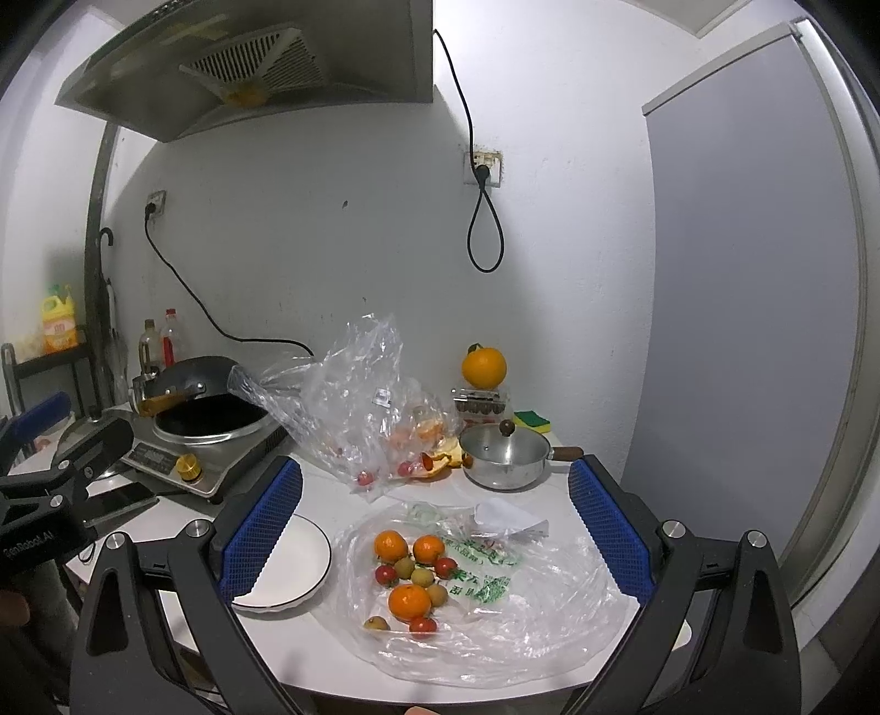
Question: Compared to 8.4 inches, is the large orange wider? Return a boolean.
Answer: false

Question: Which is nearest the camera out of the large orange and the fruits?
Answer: the fruits

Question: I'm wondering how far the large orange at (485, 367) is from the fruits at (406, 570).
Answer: 17.5 inches

